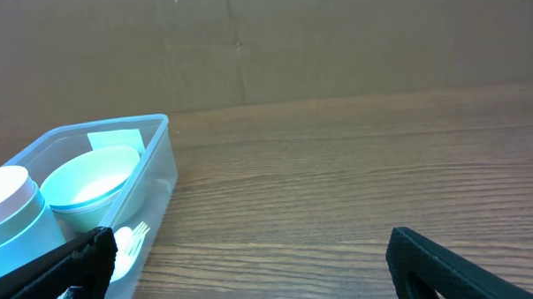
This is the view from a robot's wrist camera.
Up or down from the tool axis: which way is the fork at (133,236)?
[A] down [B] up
A
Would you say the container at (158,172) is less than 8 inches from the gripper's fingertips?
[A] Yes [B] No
B
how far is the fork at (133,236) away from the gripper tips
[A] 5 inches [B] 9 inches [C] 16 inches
B
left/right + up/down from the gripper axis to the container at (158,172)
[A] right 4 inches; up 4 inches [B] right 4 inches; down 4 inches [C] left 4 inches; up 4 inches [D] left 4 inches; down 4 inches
D
